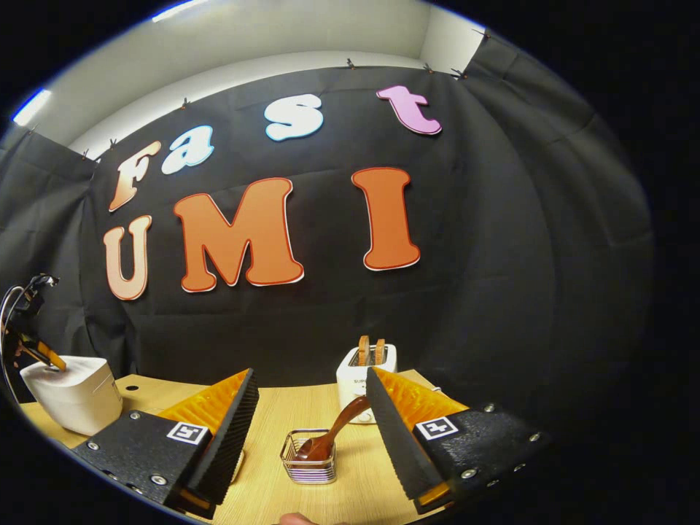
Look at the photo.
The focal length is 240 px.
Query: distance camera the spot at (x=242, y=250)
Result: 554 mm
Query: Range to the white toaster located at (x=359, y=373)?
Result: 399 mm
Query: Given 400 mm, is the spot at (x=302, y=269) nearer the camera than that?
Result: No
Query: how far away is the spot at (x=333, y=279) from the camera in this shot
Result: 587 mm
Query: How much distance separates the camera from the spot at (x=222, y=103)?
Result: 604 mm
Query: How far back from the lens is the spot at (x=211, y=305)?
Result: 548 mm
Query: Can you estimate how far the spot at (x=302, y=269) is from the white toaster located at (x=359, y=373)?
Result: 313 mm
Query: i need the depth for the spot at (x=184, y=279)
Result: 535 mm
